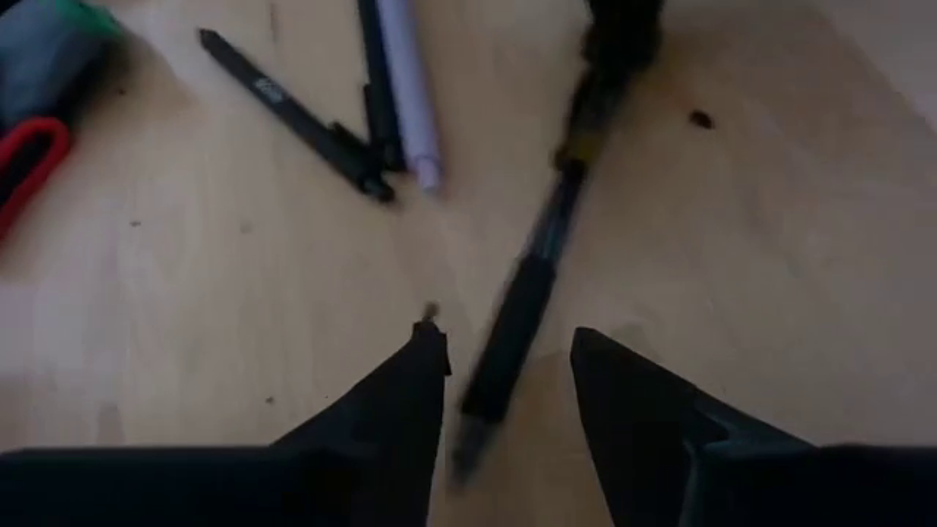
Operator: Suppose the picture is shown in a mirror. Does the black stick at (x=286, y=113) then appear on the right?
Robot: Yes.
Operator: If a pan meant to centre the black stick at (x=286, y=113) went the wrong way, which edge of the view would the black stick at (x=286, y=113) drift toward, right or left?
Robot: Left.
